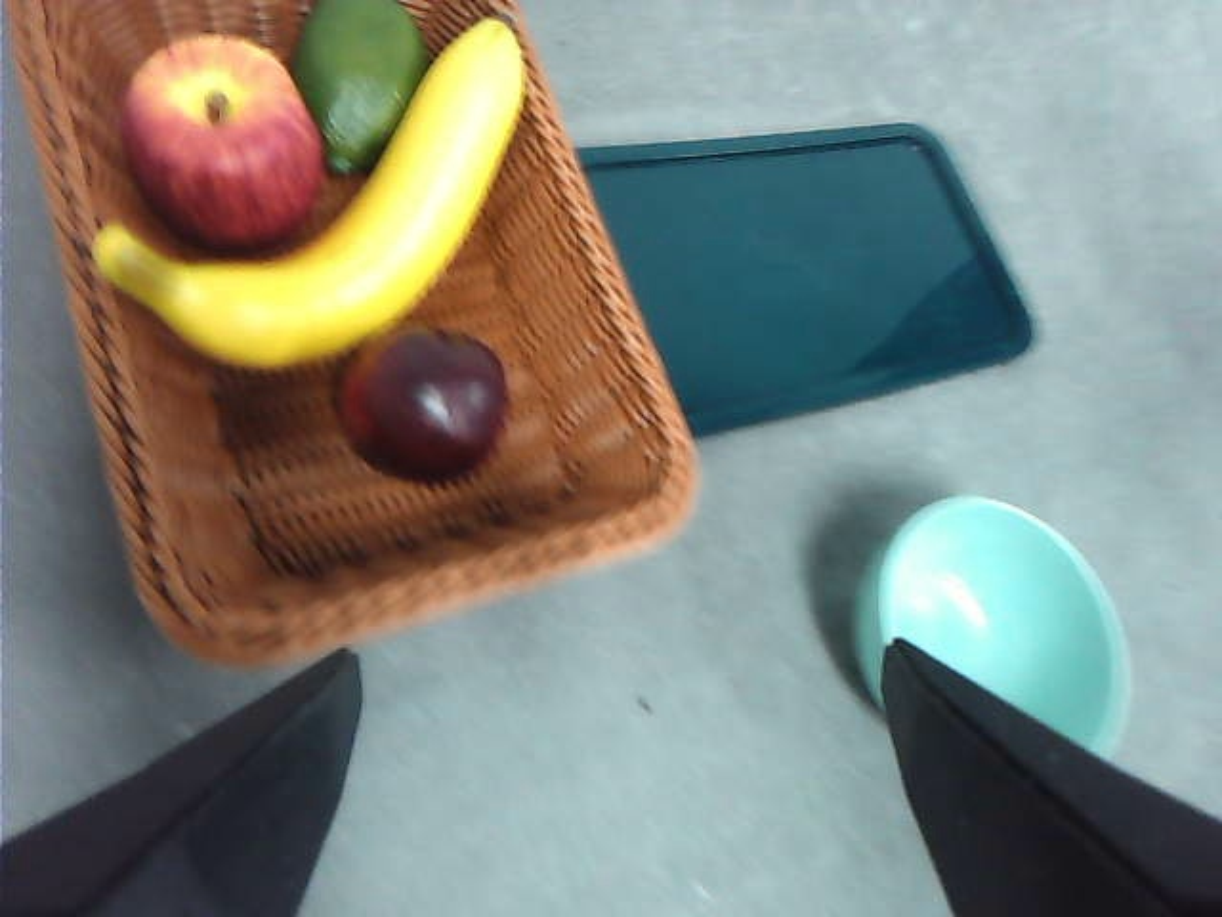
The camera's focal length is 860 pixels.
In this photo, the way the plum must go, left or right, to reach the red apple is left.
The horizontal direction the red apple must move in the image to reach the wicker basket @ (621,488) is right.
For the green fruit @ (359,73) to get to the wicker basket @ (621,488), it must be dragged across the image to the right.
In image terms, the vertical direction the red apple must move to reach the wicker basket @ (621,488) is down.
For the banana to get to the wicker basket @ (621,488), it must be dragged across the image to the right.
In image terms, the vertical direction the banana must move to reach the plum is down.
